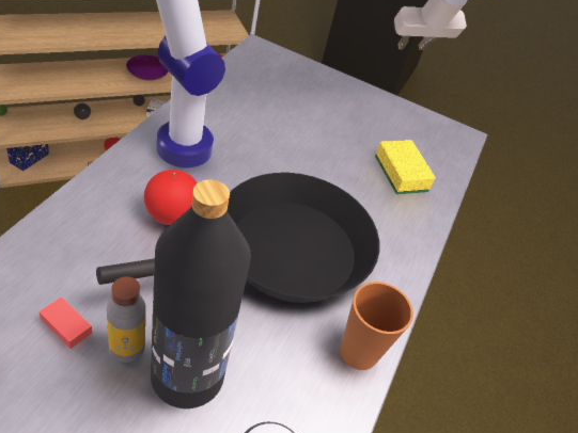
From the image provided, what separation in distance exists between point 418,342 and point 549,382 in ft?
1.401

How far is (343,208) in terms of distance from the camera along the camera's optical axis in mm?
911

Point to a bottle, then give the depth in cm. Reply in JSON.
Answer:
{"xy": [126, 320], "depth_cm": 63.4}

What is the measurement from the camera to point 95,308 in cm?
73.8

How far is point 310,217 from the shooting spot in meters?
0.916

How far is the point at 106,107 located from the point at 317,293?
1.495 meters

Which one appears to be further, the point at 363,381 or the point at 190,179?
the point at 190,179

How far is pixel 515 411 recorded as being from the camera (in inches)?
68.24

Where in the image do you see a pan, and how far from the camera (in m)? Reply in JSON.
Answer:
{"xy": [293, 238], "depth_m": 0.878}

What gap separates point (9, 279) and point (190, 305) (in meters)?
0.349

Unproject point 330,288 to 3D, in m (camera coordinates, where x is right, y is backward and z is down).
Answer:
(0.059, -0.826, 0.103)

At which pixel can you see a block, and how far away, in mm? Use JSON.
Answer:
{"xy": [65, 322], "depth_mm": 699}

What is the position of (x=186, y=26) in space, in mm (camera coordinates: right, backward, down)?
(-136, -766, -253)

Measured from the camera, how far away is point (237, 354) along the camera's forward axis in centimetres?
73.2

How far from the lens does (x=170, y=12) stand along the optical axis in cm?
74.6

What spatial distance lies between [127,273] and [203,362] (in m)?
0.171

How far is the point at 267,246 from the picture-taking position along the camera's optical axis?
2.811 feet

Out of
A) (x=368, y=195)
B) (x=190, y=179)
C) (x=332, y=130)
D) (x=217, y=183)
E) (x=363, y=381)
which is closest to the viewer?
(x=217, y=183)

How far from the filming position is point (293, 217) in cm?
90.9

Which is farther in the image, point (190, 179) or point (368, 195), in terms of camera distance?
point (368, 195)
